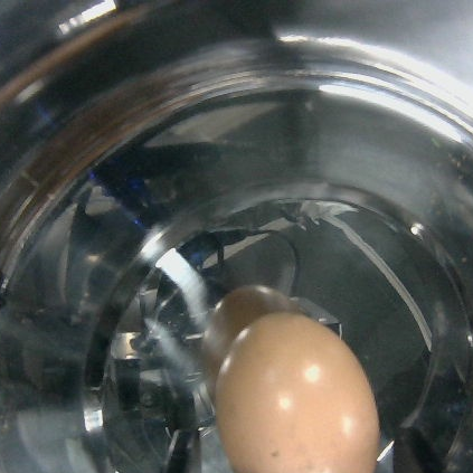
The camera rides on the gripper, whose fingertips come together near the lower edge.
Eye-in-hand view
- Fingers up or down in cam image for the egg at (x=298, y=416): up
